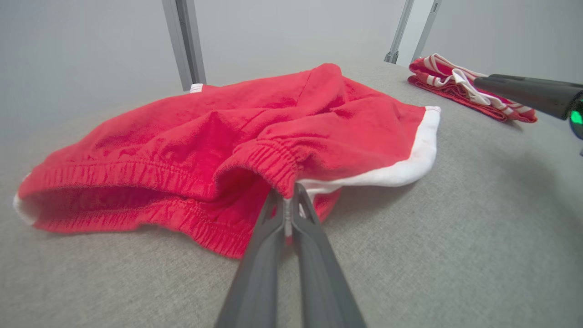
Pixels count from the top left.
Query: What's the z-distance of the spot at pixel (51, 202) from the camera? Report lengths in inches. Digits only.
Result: 5.1
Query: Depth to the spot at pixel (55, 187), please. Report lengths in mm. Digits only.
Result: 119
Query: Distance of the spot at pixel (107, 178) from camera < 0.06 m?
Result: No
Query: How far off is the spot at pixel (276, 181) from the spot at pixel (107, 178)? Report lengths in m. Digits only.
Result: 0.104
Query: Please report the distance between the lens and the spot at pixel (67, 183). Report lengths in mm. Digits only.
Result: 121
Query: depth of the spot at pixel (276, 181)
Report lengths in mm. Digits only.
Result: 95
